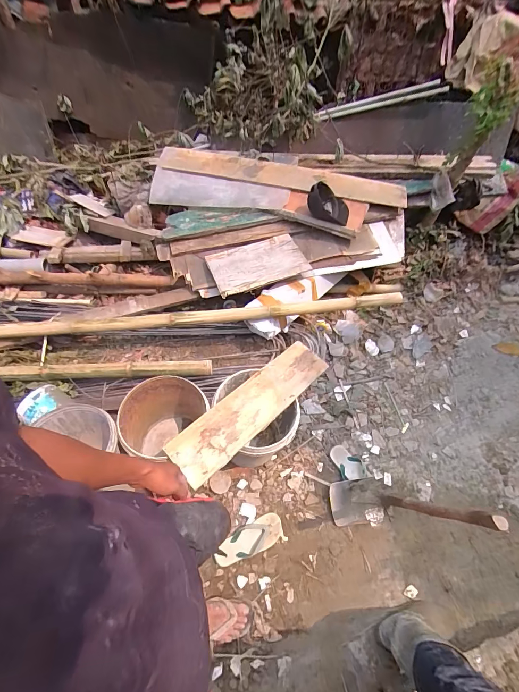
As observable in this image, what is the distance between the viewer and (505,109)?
1.44m

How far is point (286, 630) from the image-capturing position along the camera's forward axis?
108.2 cm

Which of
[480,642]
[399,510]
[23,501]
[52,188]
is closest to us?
[23,501]

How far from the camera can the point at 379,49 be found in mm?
1644

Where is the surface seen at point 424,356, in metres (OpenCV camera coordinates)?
(0.877, 0.055, 1.746)

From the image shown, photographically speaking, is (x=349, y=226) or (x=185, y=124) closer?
(x=349, y=226)

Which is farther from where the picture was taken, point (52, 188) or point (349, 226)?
point (52, 188)

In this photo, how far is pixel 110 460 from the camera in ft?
1.77

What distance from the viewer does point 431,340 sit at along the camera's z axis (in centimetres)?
177.2

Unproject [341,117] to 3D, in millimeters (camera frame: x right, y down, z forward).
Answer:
(441, -1233, 1769)

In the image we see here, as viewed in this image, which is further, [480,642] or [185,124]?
[185,124]

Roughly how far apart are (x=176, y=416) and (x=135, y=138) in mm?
1826

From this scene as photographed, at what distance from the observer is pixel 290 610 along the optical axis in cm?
111.1

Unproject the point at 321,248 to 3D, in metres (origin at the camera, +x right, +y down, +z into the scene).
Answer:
(0.331, -0.522, 1.753)

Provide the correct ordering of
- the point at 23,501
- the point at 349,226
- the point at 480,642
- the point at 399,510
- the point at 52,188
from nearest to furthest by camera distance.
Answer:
1. the point at 23,501
2. the point at 480,642
3. the point at 399,510
4. the point at 349,226
5. the point at 52,188

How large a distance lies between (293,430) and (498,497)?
95.6cm

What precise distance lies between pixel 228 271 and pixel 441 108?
1.41 m

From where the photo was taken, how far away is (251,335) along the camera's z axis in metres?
1.70

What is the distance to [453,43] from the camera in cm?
161.3

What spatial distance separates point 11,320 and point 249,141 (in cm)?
154.0

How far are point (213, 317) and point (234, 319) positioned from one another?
0.324ft

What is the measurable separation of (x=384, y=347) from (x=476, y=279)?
779mm

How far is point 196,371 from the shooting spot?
1.43m
